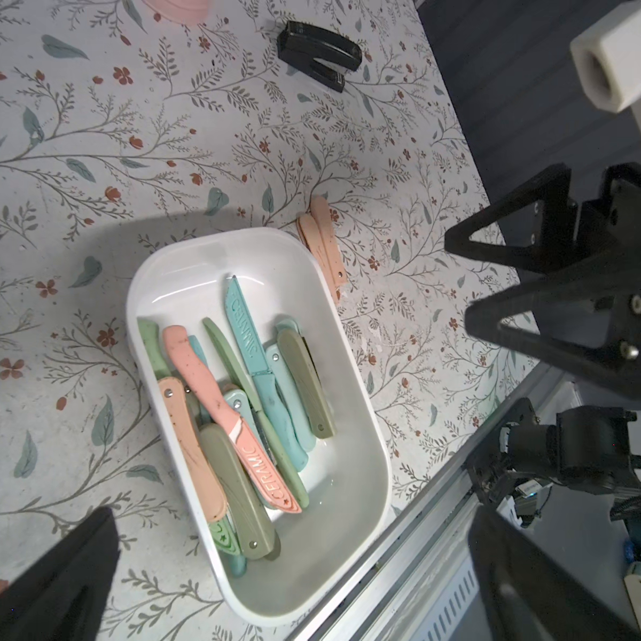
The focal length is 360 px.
TCP lateral offset to the white storage box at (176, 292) (metres; use signs: + is left): +0.095
tool tip to the white storage box along axis (metres): 0.213
